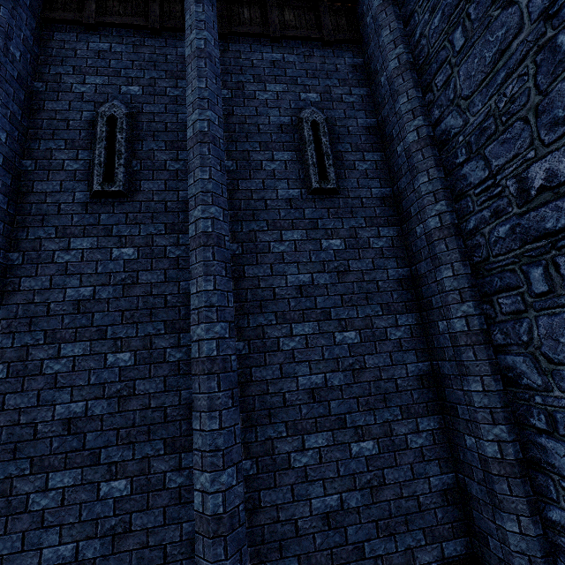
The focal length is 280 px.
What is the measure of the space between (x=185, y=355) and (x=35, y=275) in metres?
2.34

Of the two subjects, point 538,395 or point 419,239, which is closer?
point 538,395

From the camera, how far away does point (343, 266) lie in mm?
4535

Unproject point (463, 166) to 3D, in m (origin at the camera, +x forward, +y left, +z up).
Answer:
(3.93, -2.51, 1.61)

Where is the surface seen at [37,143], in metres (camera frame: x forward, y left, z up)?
(4.39, 3.81, 2.16)

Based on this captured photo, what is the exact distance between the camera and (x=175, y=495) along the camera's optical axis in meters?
3.45

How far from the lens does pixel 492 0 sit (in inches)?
132

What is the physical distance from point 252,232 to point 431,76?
12.2ft

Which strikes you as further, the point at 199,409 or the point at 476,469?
the point at 476,469

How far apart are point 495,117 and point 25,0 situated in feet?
23.9

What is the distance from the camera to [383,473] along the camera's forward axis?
3.82 metres

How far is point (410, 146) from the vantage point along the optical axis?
4.54 m

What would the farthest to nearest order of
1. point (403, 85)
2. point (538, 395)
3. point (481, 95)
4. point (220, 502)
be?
1. point (403, 85)
2. point (481, 95)
3. point (538, 395)
4. point (220, 502)

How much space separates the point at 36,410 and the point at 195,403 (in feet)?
6.99

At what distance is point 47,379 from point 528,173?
6.17 meters

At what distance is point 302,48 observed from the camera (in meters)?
5.64

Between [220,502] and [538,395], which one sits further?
[538,395]

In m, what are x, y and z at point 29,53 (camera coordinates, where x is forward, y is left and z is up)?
(4.59, 4.11, 3.72)

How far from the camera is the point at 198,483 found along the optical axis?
2906 millimetres

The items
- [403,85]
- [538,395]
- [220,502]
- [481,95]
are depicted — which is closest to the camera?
[220,502]

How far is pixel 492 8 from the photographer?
3361 millimetres

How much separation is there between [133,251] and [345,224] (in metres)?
3.34

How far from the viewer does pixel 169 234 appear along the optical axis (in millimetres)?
4293
